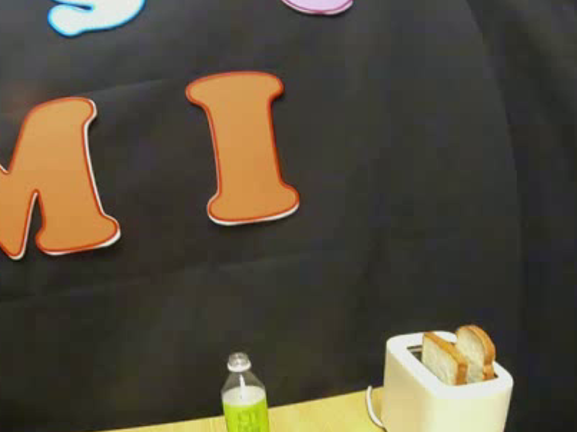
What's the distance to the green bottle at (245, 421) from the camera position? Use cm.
Around 55.3 centimetres

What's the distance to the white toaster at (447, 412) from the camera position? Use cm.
Around 47.7 centimetres

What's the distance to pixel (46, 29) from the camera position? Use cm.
Around 74.1 centimetres

